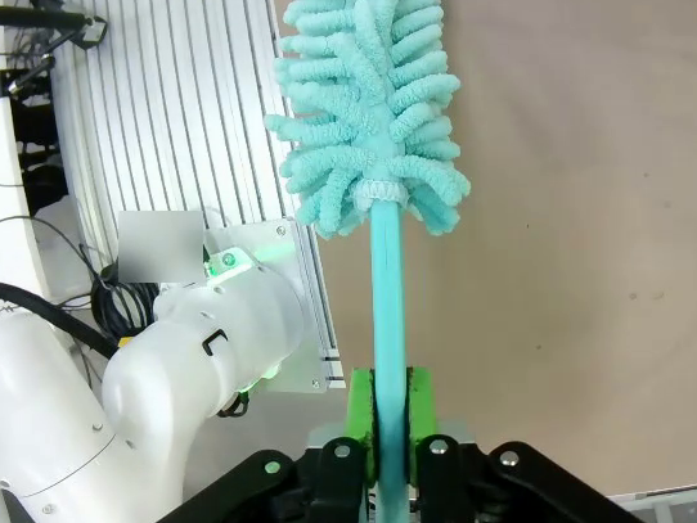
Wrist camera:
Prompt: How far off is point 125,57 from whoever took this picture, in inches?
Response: 23 in

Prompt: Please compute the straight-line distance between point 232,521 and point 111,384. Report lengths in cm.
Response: 35 cm

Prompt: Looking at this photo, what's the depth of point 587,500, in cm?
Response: 8 cm

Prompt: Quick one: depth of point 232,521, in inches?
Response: 3 in

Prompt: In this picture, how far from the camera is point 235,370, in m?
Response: 0.47 m

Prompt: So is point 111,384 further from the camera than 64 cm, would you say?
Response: no

